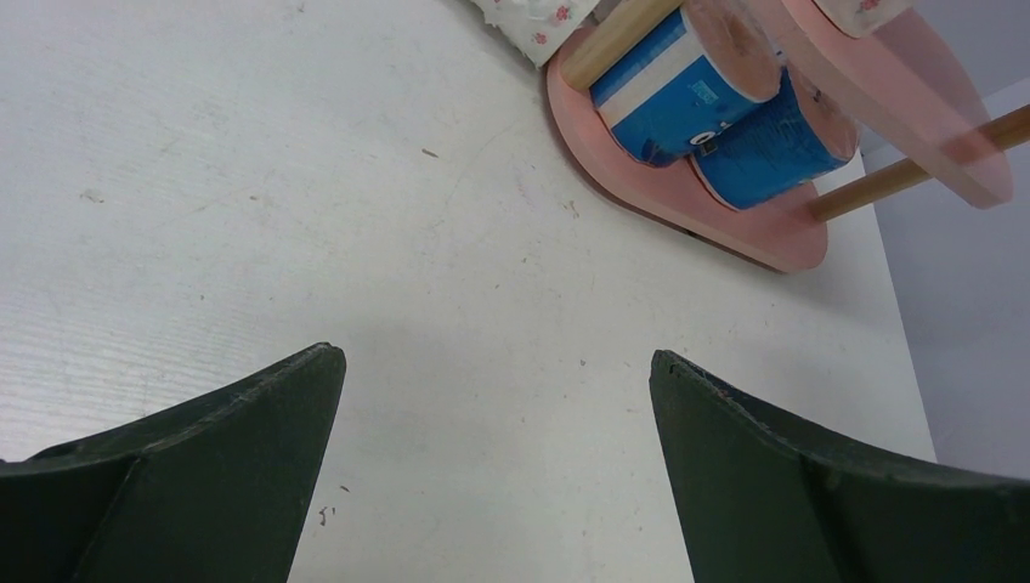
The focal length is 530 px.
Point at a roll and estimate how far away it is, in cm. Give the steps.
Pixel: (695, 78)
Edges: (652, 32), (719, 132)
Apparent size = √((719 - 652)² + (132 - 32)²) = 120 px
Real size ≈ 9.1 cm
Depth = focal length · real size / apparent size = 530 · 9.1 / 120 = 40.2 cm
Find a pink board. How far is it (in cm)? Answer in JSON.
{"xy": [774, 233], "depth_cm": 54.1}
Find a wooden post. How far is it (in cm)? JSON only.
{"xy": [620, 41], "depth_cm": 38.8}
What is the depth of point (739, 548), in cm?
9.1
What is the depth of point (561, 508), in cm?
33.8
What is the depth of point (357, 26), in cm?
36.6
